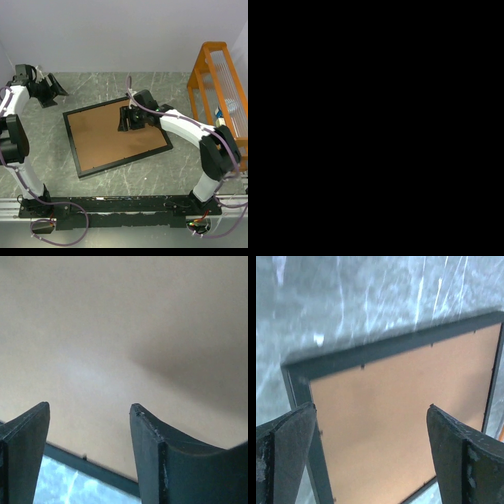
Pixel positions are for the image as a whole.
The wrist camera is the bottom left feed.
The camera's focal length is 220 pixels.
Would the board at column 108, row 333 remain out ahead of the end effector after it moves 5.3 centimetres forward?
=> yep
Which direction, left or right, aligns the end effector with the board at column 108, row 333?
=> Right, no doubt.
